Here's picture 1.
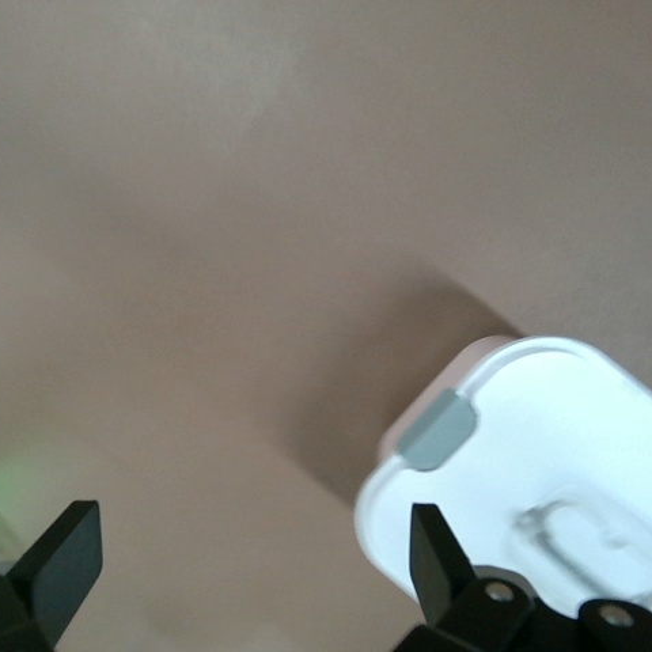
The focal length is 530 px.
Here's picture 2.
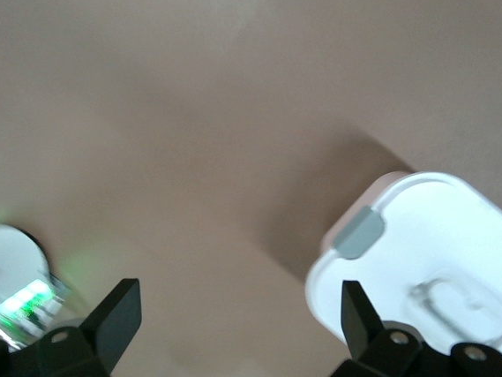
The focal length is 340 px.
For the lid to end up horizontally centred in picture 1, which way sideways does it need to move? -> Left.
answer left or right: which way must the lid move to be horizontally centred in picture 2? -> Left.
